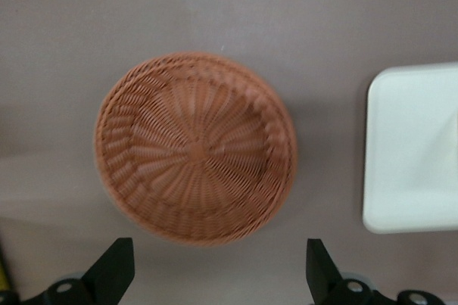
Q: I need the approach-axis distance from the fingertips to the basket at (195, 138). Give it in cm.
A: Looks like 30.0 cm.
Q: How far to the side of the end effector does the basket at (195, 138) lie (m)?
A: Maybe 0.062 m to the left.
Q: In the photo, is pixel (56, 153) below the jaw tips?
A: No.
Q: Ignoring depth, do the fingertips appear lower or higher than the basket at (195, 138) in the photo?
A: The fingertips are lower in the photo.
